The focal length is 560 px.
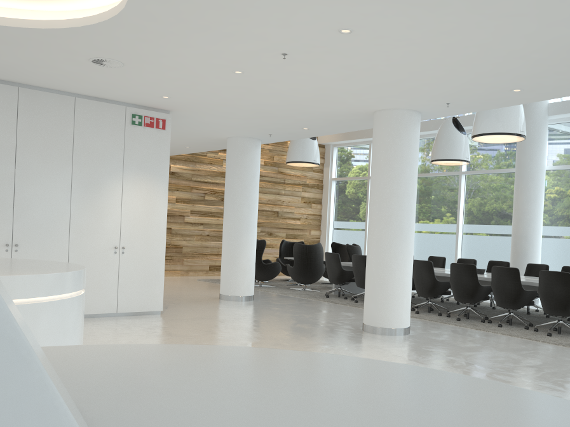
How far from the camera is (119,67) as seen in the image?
647 cm

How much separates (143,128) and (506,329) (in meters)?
6.29

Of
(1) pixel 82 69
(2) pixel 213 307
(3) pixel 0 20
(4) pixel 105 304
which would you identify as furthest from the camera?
(2) pixel 213 307

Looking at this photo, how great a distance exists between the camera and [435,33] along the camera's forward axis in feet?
16.0

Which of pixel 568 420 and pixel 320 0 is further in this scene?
pixel 320 0

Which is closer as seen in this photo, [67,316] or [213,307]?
[67,316]

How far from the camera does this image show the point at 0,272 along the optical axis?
361 cm

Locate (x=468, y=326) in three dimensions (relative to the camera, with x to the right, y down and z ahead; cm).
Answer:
(287, 177, 868)

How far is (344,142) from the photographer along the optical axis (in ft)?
58.9

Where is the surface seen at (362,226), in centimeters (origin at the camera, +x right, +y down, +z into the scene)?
(243, 41, 1758)

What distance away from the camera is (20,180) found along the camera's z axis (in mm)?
7451

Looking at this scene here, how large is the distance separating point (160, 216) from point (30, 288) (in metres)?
5.02

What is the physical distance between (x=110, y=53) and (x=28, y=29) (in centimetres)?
82

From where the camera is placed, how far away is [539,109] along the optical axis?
501 inches

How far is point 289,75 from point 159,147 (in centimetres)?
296

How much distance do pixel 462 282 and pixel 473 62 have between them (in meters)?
4.71

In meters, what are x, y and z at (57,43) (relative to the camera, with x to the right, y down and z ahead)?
(-2.26, -1.68, 5.75)

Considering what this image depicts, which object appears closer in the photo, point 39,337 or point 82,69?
point 39,337

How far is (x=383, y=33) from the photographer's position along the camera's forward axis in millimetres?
4962

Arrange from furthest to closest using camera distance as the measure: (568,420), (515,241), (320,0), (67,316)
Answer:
(515,241)
(320,0)
(67,316)
(568,420)

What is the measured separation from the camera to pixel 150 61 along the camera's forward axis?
620 cm

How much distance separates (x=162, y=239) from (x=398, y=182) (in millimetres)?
3618

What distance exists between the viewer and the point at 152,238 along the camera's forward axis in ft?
27.9
